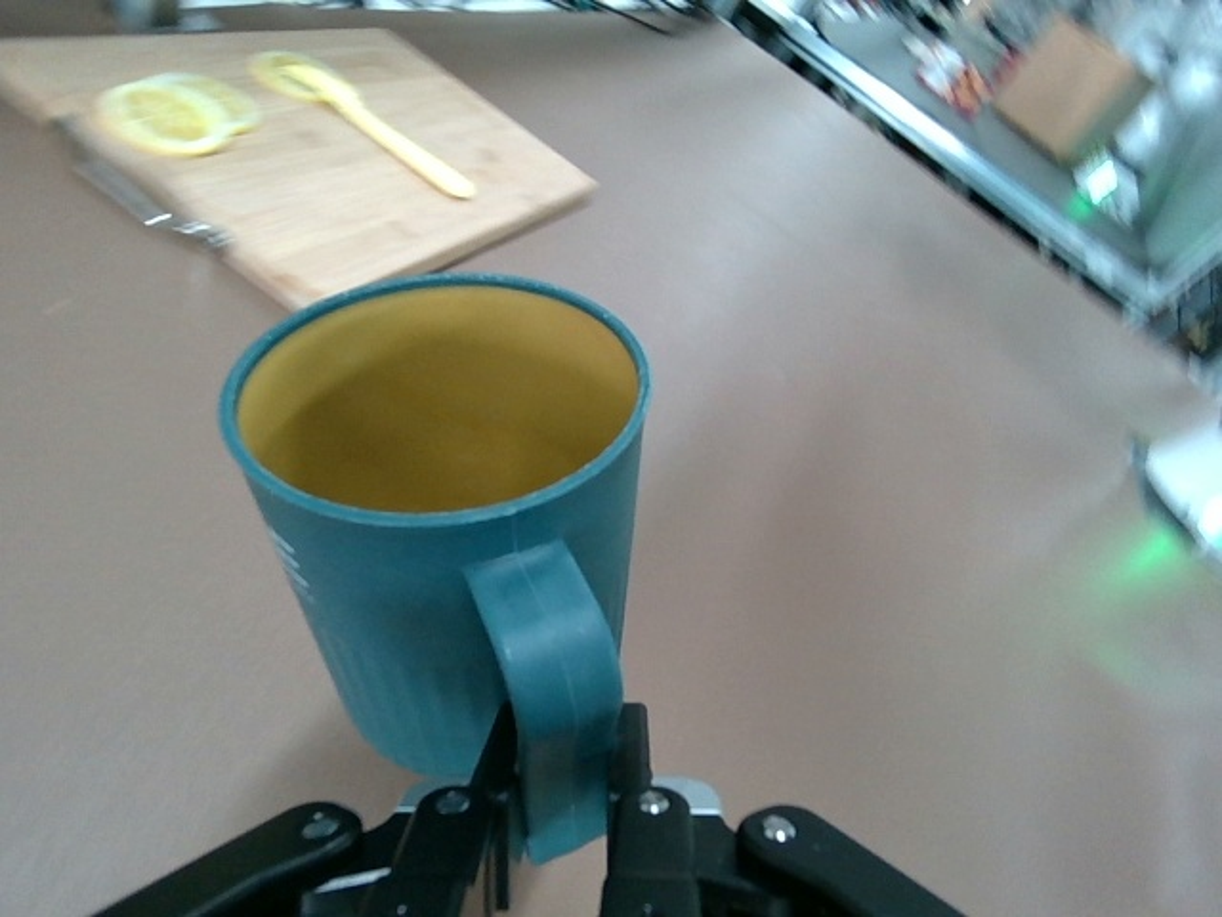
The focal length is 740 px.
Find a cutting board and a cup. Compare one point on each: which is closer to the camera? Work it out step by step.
Cutting board: pixel (325, 214), depth ≈ 43.1 cm
Cup: pixel (430, 430), depth ≈ 18.1 cm
Comparison: 18.1 < 43.1
Closer to the camera: cup
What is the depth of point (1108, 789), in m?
0.445
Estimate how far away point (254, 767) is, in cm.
24.5
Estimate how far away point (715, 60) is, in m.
1.182
